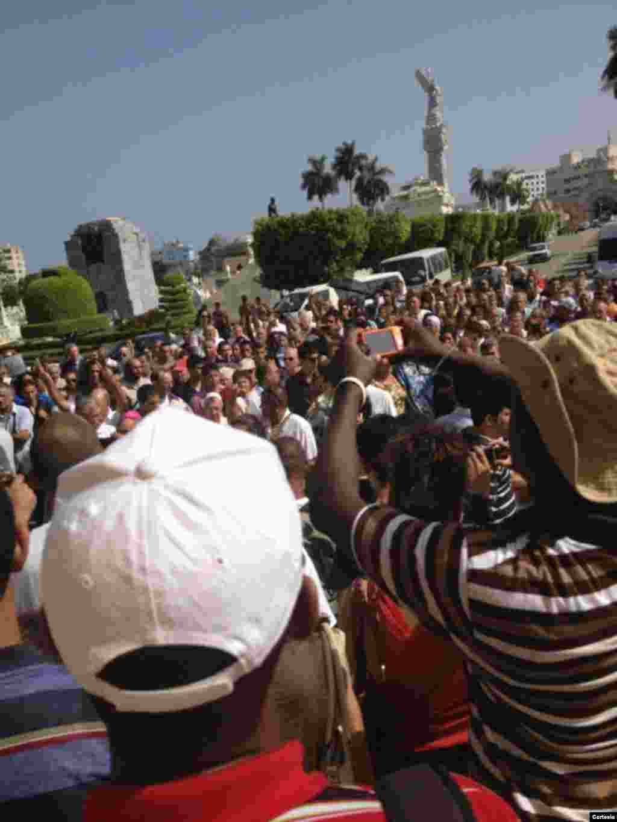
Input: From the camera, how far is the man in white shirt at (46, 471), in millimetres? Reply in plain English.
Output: In this image, the depth of the man in white shirt at (46, 471) is roughly 2538 millimetres.
